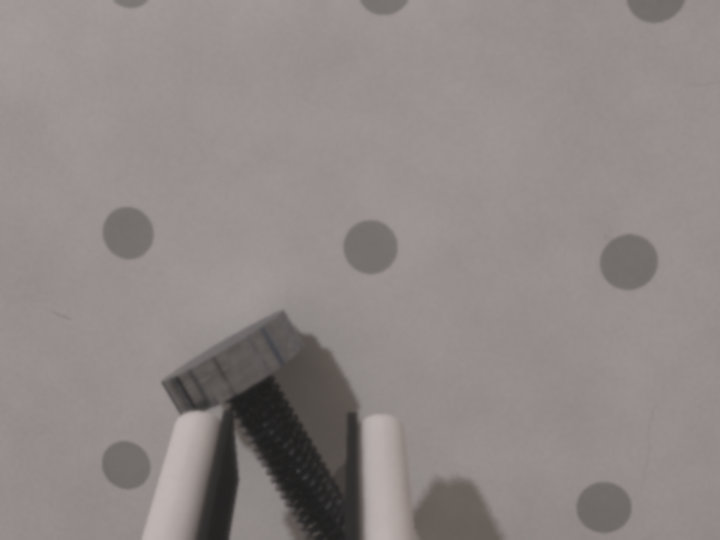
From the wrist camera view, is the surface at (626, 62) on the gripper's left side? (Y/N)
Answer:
N
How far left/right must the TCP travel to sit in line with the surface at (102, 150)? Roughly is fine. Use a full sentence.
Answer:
Measured left/right from the fingertips, the surface at (102, 150) sits 0.04 m left.
